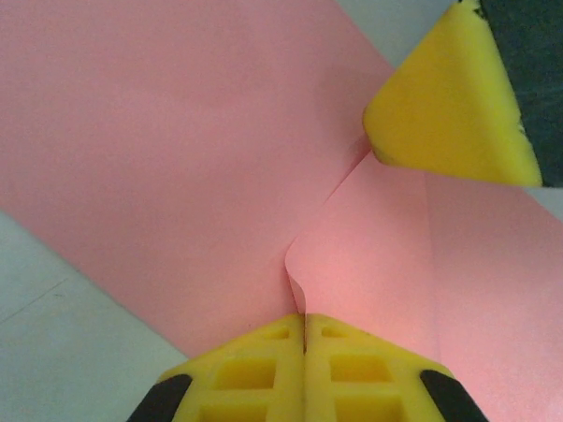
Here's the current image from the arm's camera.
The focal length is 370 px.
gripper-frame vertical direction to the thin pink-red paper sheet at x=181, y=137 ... Up.
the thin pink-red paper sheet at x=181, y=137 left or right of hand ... Left.
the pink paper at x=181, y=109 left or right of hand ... Left.
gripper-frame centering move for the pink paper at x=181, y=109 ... Left: 31 millimetres, up: 52 millimetres.
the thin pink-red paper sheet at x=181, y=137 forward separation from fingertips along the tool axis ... 18 millimetres.
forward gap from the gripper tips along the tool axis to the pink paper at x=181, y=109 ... 21 millimetres.
